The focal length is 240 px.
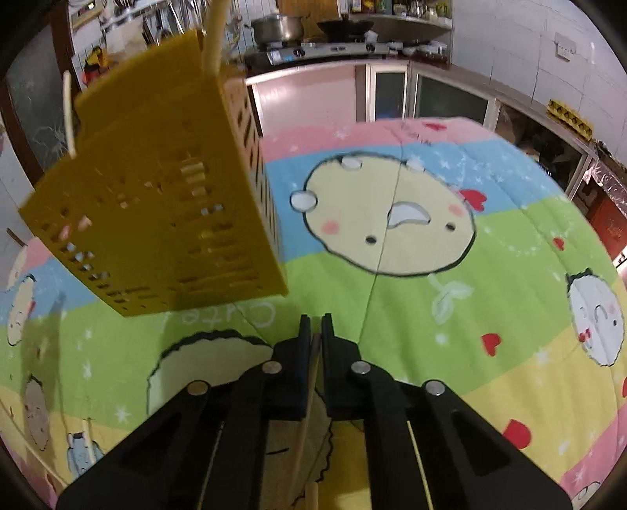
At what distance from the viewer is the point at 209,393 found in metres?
0.064

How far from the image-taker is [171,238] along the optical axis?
10.2 centimetres

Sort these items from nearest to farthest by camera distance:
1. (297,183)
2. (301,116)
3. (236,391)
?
(236,391), (297,183), (301,116)

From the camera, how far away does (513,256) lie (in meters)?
0.137

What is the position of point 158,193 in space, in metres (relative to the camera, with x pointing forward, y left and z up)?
(0.083, 0.064, 0.027)

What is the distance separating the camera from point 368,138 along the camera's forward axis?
0.806ft

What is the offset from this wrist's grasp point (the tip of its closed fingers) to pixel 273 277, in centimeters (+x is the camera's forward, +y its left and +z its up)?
(1.0, 2.5, 2.5)

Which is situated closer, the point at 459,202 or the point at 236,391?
the point at 236,391

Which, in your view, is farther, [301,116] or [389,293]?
[301,116]

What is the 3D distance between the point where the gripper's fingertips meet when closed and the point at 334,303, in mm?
20

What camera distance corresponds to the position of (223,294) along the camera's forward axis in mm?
144

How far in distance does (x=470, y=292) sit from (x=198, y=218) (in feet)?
0.518

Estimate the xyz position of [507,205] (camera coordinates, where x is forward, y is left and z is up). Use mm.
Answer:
(167, -180, 48)

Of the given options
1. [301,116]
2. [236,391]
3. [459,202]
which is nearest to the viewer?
[236,391]

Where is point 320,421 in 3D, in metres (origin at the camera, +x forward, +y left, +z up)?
(0.103, -0.003, -0.084)

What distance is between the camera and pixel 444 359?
10.9cm

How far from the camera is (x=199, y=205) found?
93mm

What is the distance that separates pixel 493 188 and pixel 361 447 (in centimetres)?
24.1

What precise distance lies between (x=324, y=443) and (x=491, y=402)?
0.094 metres

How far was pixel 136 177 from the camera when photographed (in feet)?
0.242

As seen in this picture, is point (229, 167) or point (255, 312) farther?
point (255, 312)

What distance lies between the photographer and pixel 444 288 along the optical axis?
13.4cm

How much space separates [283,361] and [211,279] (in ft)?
0.237

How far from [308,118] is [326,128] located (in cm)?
89.9

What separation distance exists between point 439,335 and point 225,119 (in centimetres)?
14.4

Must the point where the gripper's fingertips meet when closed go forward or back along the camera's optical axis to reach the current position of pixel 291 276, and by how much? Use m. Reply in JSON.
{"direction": "forward", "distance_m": 0.029}

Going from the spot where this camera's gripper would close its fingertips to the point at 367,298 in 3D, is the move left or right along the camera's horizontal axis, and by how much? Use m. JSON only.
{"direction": "right", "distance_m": 0.031}
